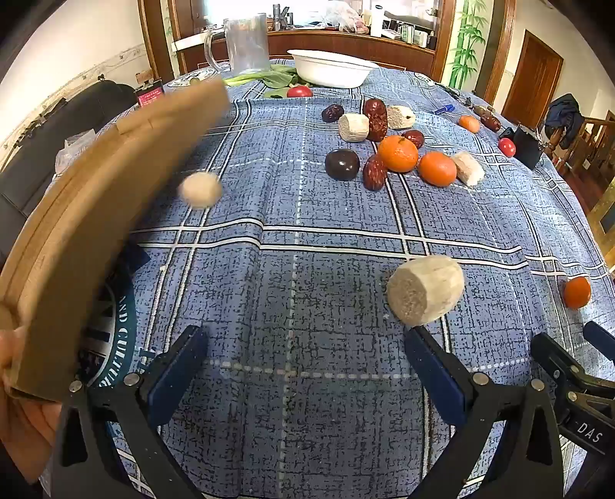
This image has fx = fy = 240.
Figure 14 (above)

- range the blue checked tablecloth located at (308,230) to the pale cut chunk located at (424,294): 0.082 m
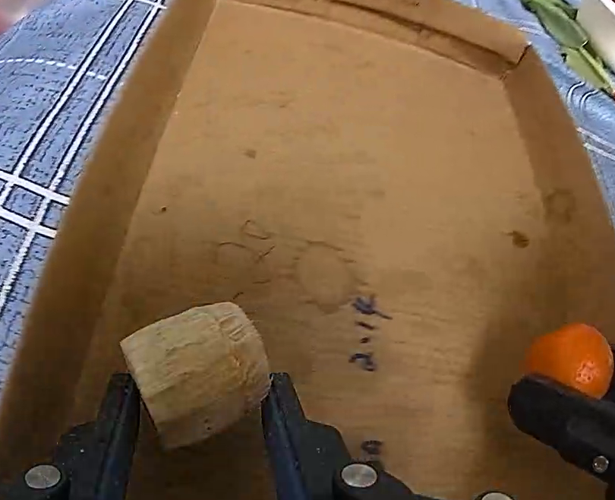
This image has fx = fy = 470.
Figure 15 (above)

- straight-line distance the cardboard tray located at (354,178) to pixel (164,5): 0.145 m
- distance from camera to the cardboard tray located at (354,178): 0.194 m
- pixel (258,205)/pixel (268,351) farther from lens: pixel (258,205)
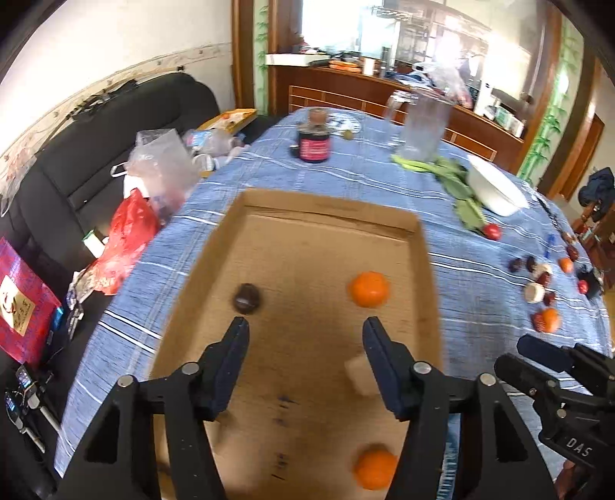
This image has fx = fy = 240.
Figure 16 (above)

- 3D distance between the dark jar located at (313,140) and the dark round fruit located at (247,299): 0.265 m
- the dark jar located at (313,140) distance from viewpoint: 0.332 m
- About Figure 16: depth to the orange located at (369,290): 0.194 m
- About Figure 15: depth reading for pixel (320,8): 0.257 m
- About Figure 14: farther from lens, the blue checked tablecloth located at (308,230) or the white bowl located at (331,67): the white bowl
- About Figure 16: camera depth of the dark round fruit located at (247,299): 0.188 m
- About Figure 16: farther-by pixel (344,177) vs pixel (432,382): 0.277 m
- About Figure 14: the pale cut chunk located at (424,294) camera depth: 0.090 m
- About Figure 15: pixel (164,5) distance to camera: 0.224 m
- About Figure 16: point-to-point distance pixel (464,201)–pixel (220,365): 0.419 m
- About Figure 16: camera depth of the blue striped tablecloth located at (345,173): 0.346 m
